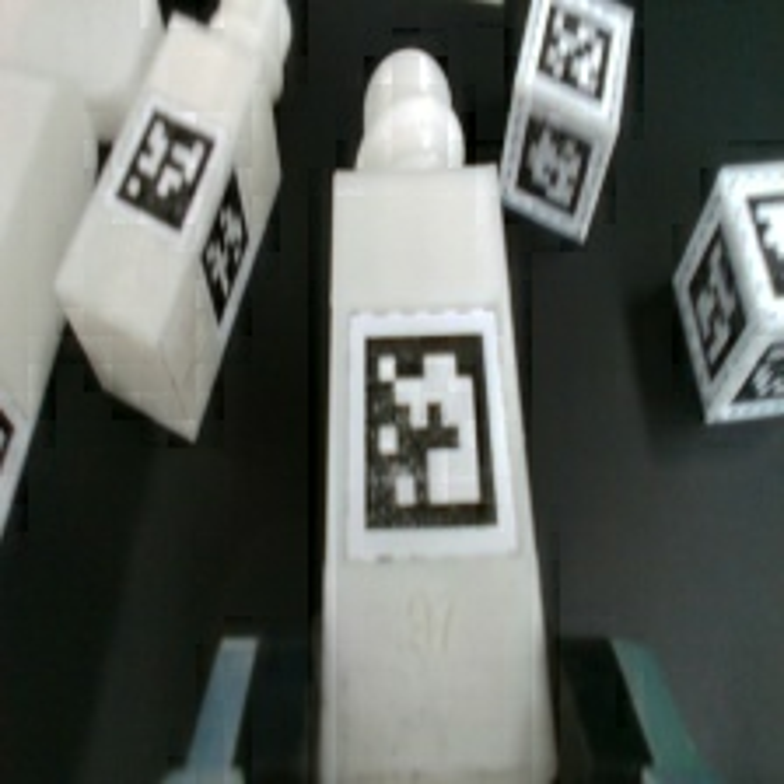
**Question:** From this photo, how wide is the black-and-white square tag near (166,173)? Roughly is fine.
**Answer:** 18 millimetres.

